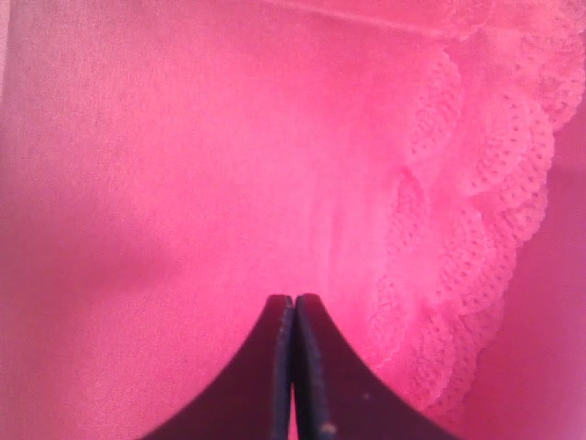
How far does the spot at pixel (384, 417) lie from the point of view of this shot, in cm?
6.6
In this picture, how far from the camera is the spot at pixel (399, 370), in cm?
15.5
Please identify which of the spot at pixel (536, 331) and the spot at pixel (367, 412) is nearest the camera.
spot at pixel (367, 412)
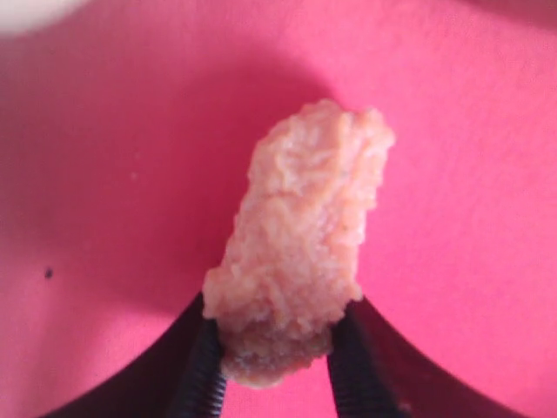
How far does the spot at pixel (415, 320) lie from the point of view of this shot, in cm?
12.7
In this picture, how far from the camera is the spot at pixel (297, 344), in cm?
9.2
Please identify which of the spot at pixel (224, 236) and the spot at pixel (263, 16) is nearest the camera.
spot at pixel (263, 16)
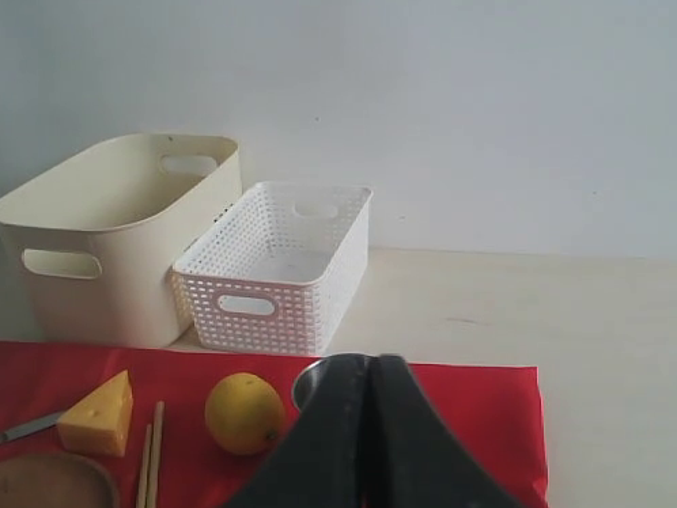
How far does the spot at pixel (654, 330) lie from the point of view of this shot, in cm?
63.1
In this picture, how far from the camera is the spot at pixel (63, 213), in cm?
73.0
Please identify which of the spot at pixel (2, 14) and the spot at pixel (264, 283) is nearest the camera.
spot at pixel (264, 283)
